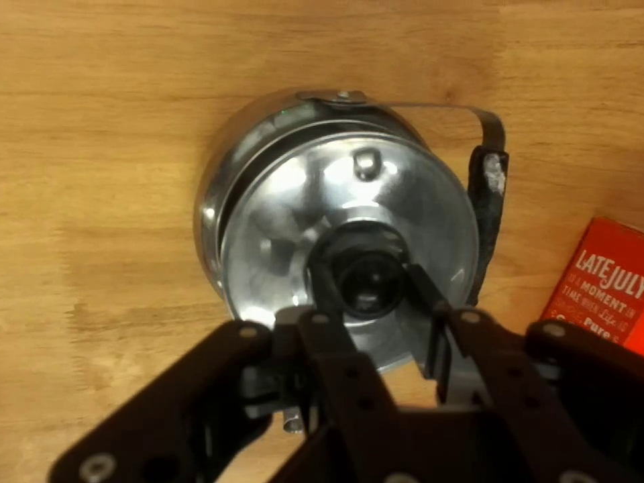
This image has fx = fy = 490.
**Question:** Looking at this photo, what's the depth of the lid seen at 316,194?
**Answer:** 17 cm.

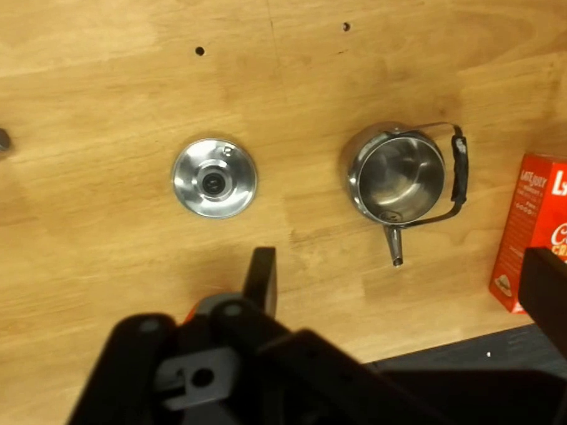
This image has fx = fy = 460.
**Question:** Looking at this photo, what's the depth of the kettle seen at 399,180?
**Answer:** 55 cm.

